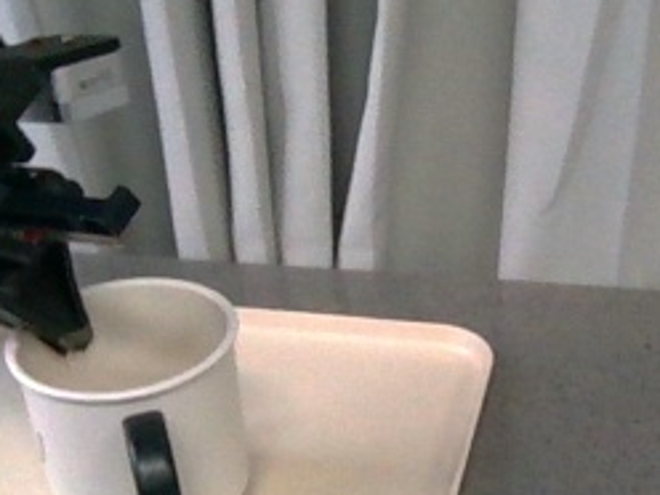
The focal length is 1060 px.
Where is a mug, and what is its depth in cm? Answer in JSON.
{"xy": [134, 416], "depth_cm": 41.2}
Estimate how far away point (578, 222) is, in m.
0.650
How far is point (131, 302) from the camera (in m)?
0.487
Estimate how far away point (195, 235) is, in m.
0.706
